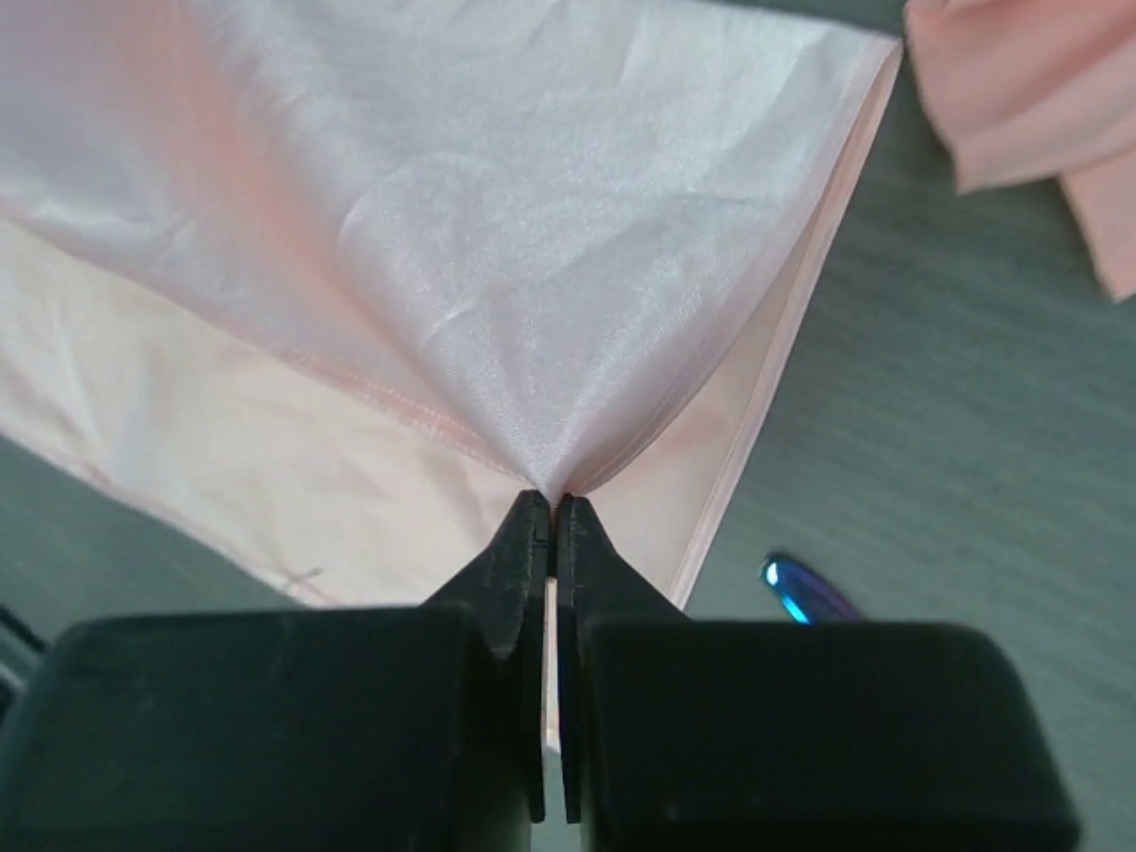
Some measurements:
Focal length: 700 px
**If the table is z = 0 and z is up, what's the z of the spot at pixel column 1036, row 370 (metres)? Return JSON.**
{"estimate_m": 0.000}

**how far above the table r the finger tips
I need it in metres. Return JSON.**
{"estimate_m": 0.119}

